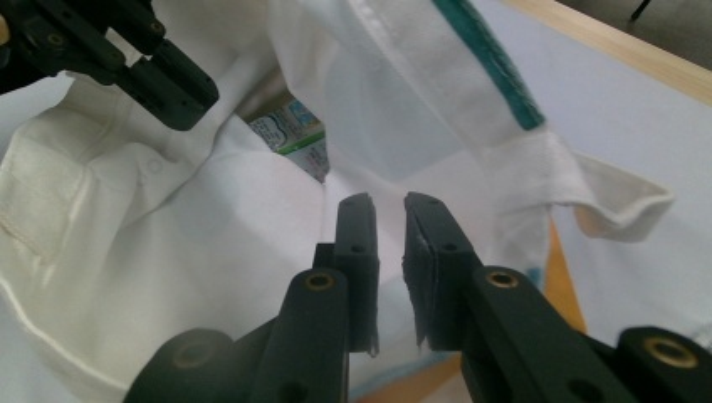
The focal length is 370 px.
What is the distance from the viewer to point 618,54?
330 mm

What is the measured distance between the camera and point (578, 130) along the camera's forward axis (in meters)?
0.261

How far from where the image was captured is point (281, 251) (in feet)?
0.667

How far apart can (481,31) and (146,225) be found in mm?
214

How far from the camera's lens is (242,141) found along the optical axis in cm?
24.2

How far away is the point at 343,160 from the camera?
21.8 centimetres

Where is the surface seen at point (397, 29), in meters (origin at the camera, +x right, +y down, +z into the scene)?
(0.015, -0.064, 0.135)

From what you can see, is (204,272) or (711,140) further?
(711,140)

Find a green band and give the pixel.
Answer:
(482, 57)

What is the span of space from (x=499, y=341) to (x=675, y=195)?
0.807ft

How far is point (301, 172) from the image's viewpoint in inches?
8.79

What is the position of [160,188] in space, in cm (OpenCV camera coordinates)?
(-12.4, -0.8, 23.1)

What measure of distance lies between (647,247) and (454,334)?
0.198m

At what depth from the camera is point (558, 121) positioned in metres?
0.268

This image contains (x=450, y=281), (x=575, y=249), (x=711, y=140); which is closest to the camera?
(x=450, y=281)

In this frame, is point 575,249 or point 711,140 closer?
point 575,249

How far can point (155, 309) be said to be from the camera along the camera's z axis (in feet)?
0.654

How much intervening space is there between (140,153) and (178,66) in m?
0.062
